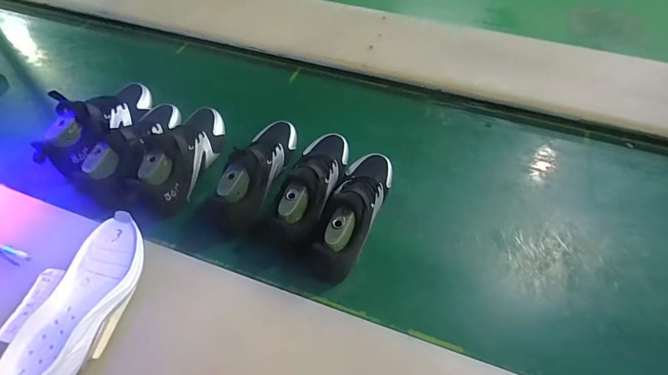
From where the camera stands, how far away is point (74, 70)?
90.8 centimetres

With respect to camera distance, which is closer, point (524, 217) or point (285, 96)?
point (524, 217)

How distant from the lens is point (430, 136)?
751mm

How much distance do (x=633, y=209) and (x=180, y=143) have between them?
0.833 metres

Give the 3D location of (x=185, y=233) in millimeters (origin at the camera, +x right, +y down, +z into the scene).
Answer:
(-255, 79, 610)

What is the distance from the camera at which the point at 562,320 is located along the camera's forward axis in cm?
52.3

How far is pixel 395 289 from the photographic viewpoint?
566mm

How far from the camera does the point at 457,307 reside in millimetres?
544

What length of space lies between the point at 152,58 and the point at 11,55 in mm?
342

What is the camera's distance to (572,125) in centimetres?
78.4

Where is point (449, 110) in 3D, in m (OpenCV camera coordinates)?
(0.258, -0.172, 0.798)

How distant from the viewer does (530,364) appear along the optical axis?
50.0 cm

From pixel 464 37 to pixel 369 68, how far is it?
545 mm

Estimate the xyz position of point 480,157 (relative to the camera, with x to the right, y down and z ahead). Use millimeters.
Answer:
(297, -60, 721)

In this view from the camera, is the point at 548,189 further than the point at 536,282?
Yes

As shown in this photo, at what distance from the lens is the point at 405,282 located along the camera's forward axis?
56.6 cm

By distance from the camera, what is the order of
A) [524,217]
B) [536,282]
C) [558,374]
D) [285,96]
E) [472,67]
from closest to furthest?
[558,374] < [536,282] < [524,217] < [285,96] < [472,67]

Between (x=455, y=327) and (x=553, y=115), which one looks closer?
(x=455, y=327)

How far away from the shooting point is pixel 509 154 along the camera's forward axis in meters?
0.729

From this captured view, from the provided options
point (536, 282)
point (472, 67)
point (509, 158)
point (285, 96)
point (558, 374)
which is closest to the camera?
point (558, 374)

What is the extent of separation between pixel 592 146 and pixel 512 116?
177 millimetres

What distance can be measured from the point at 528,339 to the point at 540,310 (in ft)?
0.156

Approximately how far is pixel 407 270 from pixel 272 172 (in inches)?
11.19
